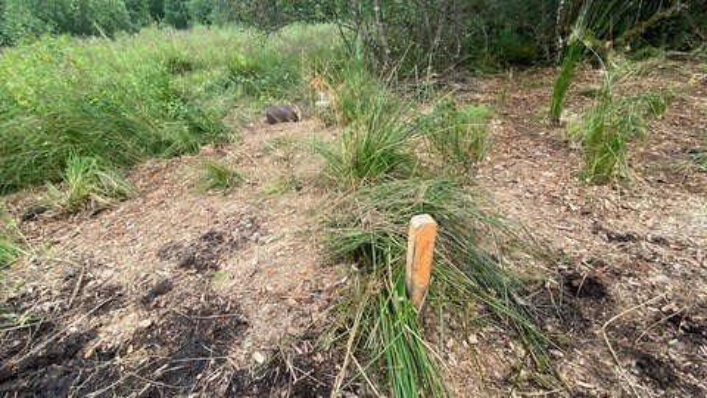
What's the camera's distance to the wooden stake? Reply in plain English. Answer: Approximately 1.40 meters.
Need depth of the weed plant near x=90, y=184 from the camera. Reply in plain English. Answer: 2.46 meters, roughly.
What depth would a depth sensor at the camera report for point x=385, y=149? Reply in plain English. Answer: 2.12 meters from the camera.
